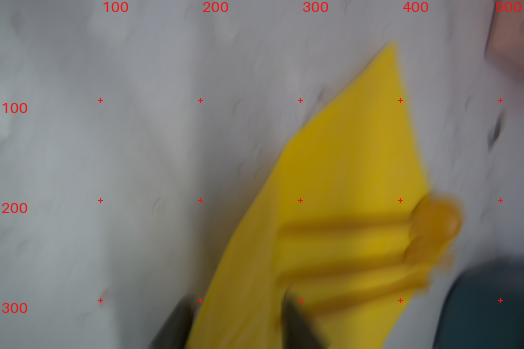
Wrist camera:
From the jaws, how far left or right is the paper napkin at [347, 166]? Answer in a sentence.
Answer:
The lateral shift required before the jaws line up with the paper napkin at [347, 166] is 7.6 cm right.
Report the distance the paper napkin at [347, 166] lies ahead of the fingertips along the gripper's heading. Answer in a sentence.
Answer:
Projected onto the approach axis, the distance from the fingertips to the paper napkin at [347, 166] comes to 7.0 cm.
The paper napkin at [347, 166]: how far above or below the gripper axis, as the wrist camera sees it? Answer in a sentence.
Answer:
To bring the jaws onto the paper napkin at [347, 166] vertically in the wrist view, the gripper should travel 3.5 cm up.
